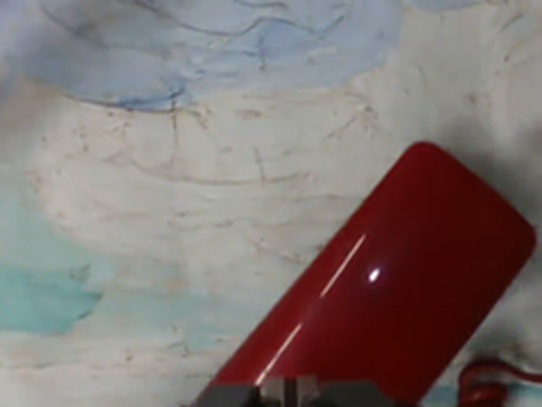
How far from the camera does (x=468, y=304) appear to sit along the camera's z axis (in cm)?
28.0

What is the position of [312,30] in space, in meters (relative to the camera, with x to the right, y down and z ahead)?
(0.012, -0.052, 0.301)

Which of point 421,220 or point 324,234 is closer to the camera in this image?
point 421,220

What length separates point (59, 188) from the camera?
31.0 cm

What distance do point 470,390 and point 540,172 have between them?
6.8cm

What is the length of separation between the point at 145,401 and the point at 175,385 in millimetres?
10

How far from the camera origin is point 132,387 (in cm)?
31.7

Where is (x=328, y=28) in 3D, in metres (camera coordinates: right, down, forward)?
(0.017, -0.052, 0.301)

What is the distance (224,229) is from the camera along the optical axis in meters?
0.310

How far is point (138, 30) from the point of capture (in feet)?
0.981

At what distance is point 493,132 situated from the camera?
11.92 inches

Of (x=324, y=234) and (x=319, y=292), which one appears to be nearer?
(x=319, y=292)

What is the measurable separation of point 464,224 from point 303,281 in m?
0.047

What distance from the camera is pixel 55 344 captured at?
317 mm

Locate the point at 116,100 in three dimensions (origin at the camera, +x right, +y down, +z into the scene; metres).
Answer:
(-0.046, -0.031, 0.305)

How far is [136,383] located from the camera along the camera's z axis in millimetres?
317

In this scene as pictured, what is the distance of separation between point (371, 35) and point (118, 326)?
0.117 meters

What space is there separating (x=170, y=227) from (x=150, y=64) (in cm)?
4.9

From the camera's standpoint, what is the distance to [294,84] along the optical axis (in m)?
0.303

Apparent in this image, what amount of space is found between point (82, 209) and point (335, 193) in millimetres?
76

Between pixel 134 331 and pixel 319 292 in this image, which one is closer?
pixel 319 292
